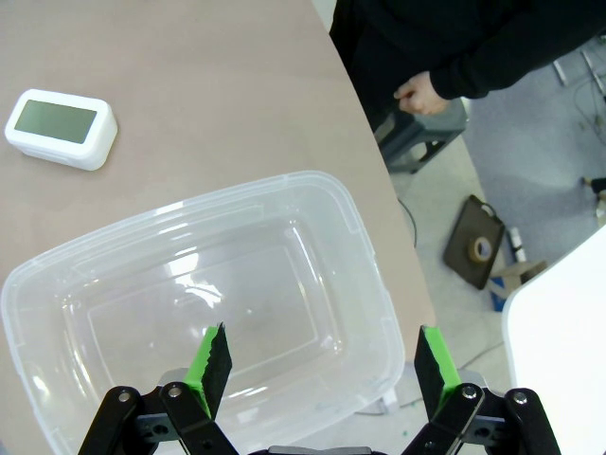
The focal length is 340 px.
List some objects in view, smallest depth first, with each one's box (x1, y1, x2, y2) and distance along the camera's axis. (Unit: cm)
- white digital clock: [5, 89, 117, 171]; 29.4 cm
- clear plastic container: [2, 172, 404, 454]; 37.1 cm
- white table: [504, 228, 606, 455]; 48.0 cm
- gray plastic stool: [375, 99, 468, 173]; 105.0 cm
- cardboard box: [488, 261, 547, 312]; 141.2 cm
- tape roll: [468, 237, 492, 264]; 146.9 cm
- black tray: [443, 195, 505, 289]; 149.4 cm

